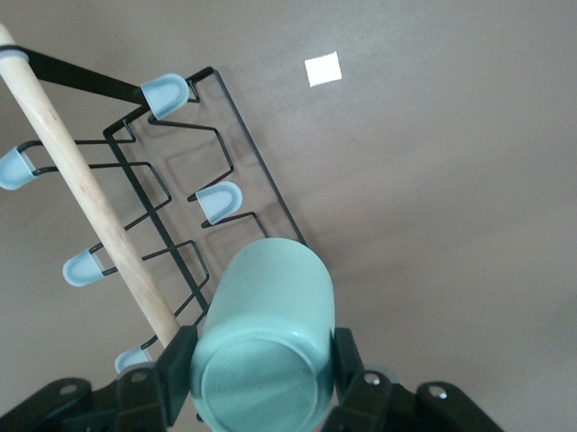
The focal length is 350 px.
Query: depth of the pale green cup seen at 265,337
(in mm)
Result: 128 mm
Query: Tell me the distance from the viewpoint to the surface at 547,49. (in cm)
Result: 30.0 cm
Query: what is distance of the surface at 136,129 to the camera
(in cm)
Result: 35.3 cm
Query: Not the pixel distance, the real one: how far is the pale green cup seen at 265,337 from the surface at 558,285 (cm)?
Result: 34.5 cm
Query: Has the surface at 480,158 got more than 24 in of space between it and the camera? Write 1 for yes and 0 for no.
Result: 0
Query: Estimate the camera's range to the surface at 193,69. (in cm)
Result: 33.6 cm
